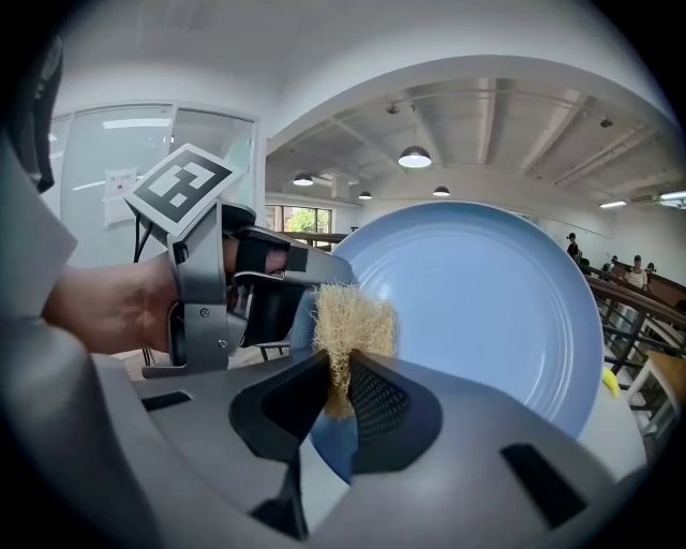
Say how far the surface at (316, 147) is from the surface at (433, 175). (Unit: m) Tell me briefly.
Answer:
From the surface at (316, 147) to the surface at (433, 175) it is 4.29 meters.
the surface at (332, 136) further from lens than the surface at (297, 150)
Return a boolean.
Answer:
False
how far away is the surface at (339, 263) from the camera in this shot
(Unit: m) Tell me briefly.
Answer:
From where the picture was taken, the surface at (339, 263) is about 0.16 meters away.
